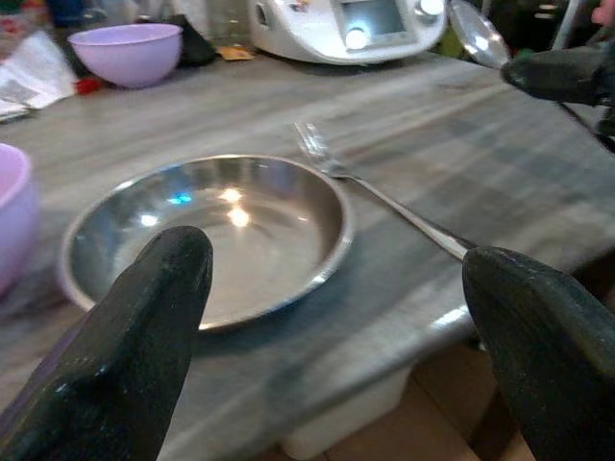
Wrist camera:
(1) How far apart, point to point, are the point at (x=490, y=325) and the steel bowl seen at (x=259, y=254) in centimeters? Reply in plain English.
Solution: Close to 16.7 cm.
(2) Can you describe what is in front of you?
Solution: I see a grey countertop with tableware and utensils on it, and dark gripper fingers reaching in from the edges. Behind them are a white appliance with a display and some clutter along the back.
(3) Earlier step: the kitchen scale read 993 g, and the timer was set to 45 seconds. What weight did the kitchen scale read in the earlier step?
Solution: 993 g
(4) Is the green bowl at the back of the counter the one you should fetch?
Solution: There is no green bowl at the back of the counter; the bowl there is light purple.
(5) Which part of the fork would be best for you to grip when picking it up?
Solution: The handle, away from the tines.
